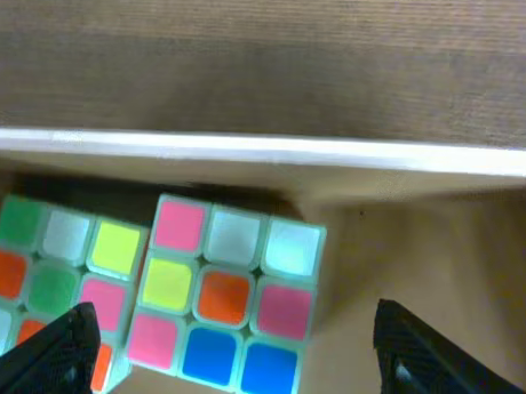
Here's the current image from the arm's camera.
Is the gripper going to be short of the cube seen at column 182, row 212 even after moving 1in in the direction it points?
yes
Per the end effector's camera, does it need to go up or down to point at the cube seen at column 182, row 212?
up
Would lining up on the cube seen at column 182, row 212 mean heading right?
no
